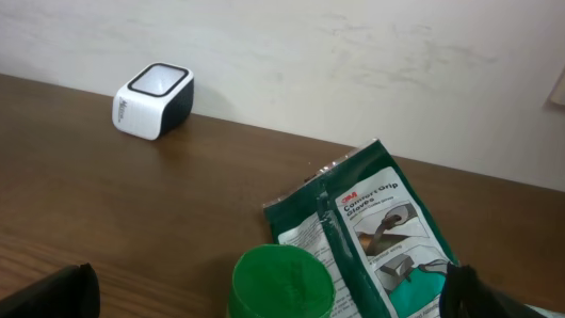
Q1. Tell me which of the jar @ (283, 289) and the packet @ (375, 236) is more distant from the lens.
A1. packet

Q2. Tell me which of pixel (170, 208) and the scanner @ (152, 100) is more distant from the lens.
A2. scanner @ (152, 100)

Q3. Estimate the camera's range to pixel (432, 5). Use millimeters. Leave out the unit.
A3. 515

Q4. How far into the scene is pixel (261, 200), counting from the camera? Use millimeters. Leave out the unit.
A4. 433

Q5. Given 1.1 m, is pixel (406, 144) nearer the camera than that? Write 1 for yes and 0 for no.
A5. 1

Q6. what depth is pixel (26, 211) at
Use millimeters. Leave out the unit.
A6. 340

